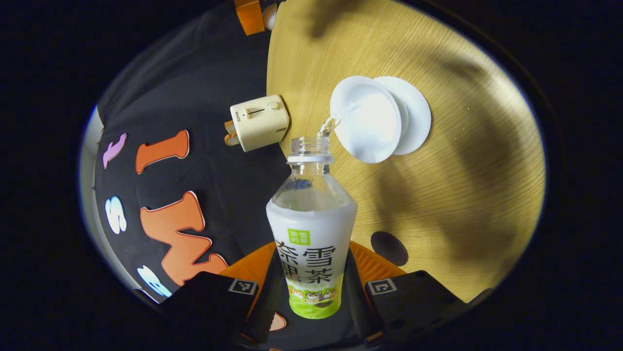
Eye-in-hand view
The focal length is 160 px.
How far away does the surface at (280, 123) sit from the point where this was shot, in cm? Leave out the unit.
40
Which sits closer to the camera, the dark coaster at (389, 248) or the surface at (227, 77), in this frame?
dark coaster at (389, 248)
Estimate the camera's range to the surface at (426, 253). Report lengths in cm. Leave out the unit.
17
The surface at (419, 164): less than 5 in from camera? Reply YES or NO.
NO
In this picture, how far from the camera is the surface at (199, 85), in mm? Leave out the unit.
507
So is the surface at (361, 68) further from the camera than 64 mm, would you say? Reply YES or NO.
YES
